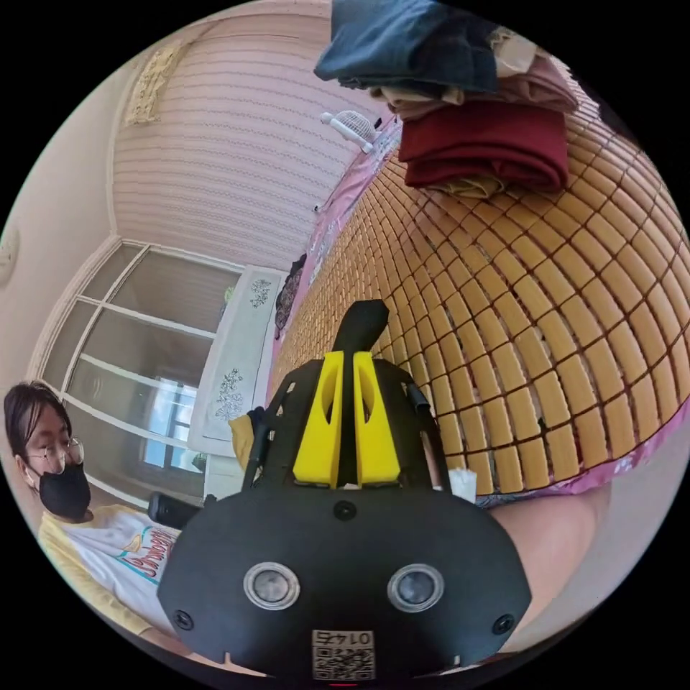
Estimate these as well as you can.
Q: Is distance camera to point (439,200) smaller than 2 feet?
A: Yes.
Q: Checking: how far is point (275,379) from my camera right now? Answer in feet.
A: The depth is 4.4 feet.
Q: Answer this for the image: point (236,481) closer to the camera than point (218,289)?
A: Yes.
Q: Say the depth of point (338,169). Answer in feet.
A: It's about 4.5 feet away.
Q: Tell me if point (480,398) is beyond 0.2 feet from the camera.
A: Yes.
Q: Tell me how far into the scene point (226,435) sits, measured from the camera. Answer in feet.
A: 4.3 feet from the camera.
